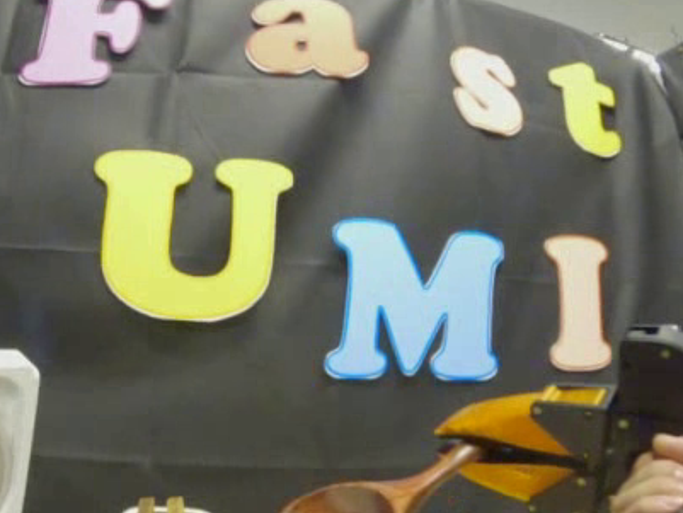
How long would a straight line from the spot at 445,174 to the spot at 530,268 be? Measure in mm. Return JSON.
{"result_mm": 276}
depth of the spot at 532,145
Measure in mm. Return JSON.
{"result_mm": 1167}
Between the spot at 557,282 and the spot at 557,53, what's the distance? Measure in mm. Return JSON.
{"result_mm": 670}
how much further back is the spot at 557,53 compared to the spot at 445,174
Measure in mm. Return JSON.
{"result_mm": 171}
